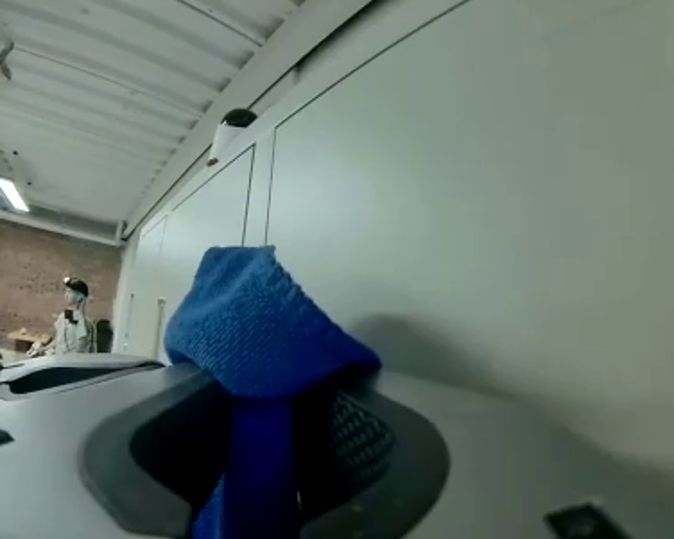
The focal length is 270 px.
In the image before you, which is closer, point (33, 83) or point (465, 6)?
point (465, 6)

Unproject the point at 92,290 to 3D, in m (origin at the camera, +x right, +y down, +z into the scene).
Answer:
(-4.264, 0.551, 3.609)

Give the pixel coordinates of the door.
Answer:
(549, 171)

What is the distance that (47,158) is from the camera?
63.49 inches

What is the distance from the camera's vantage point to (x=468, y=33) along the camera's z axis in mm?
99

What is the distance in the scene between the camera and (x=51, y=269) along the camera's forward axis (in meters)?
3.027

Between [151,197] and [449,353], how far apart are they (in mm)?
3303

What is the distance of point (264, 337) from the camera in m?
0.081

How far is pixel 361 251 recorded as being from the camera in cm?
13.2

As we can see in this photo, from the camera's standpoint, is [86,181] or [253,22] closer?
[253,22]

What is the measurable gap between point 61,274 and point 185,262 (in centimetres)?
530.8

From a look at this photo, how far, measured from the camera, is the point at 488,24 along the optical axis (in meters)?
0.092

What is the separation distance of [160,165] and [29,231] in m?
3.519

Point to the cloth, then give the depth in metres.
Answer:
[259, 353], 0.080 metres

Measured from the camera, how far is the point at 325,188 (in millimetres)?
153

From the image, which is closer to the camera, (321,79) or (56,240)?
(321,79)

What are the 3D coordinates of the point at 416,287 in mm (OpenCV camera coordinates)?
(32, 7, 111)

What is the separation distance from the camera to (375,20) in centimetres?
73.9

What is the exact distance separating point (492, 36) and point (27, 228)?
19.068 feet
